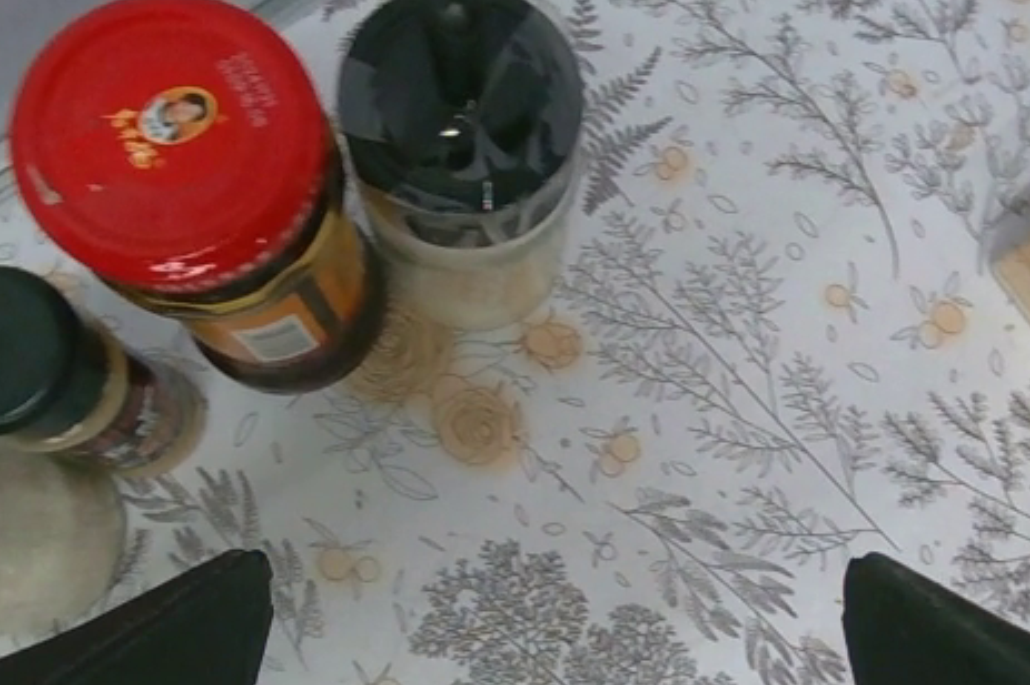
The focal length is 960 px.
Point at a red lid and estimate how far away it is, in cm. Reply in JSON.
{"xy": [165, 141], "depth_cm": 19.9}
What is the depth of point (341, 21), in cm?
34.9
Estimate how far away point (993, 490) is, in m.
0.344
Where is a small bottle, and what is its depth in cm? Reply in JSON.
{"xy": [30, 379], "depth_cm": 22.1}
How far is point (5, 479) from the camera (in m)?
0.244
